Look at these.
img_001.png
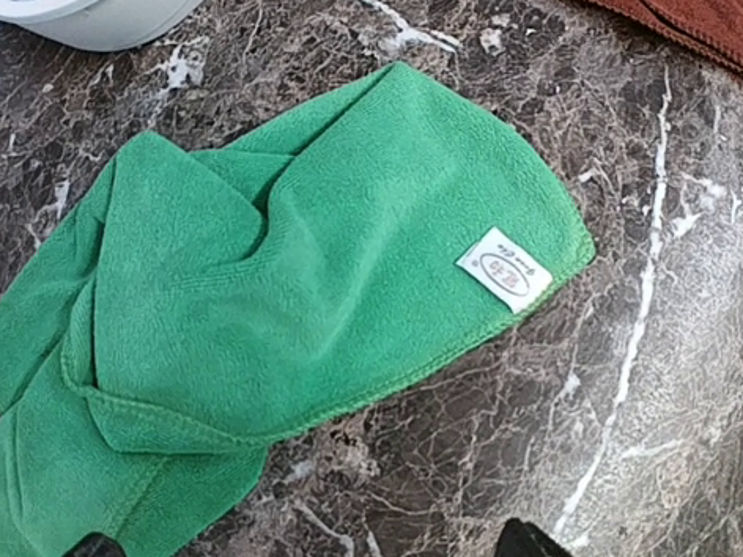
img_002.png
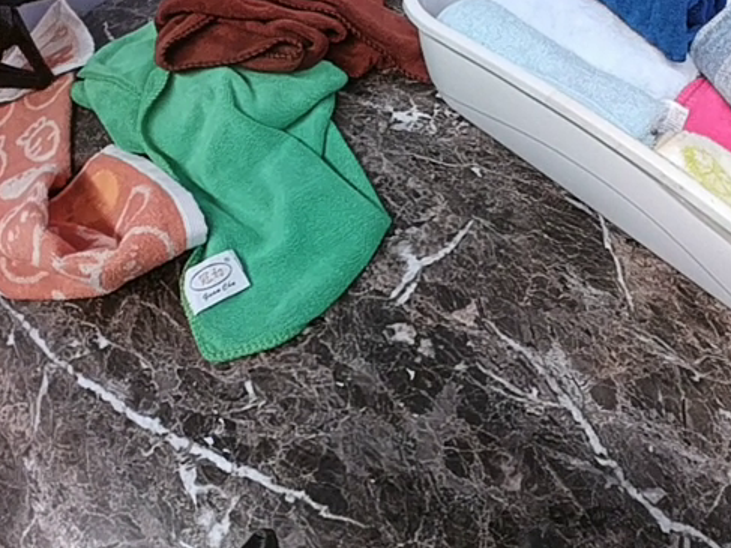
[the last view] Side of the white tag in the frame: left.
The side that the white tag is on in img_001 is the right.
